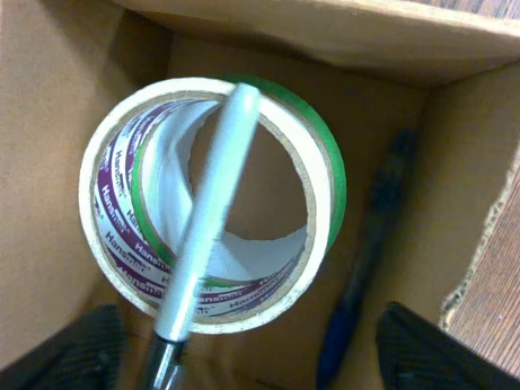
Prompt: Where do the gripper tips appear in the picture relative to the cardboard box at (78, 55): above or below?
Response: Below.

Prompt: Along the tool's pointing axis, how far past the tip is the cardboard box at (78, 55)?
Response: 6.5 cm.

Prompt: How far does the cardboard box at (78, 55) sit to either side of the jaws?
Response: Left 6.1 cm.

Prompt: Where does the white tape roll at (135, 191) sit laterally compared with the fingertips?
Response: Left 4.8 cm.

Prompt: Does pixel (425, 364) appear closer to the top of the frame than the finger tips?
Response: No.

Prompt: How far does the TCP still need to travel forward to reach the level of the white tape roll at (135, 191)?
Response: 6.4 cm.

